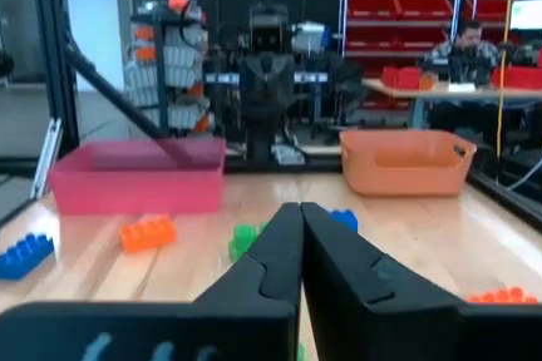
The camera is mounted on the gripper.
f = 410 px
Prompt: Which way should the blue block at (21,258) slide to get closer to the centre of the photo, right or left?
(A) right (B) left
Response: (A) right

Prompt: In the camera's view, which way, left or right, should the orange block at (147,235) be pushed to move it toward the gripper?
(A) left (B) right
Response: (B) right

Prompt: Which of the gripper's sides, right or left, faces the blue block at (21,258) from the wrist camera's view?
(A) right (B) left
Response: (B) left

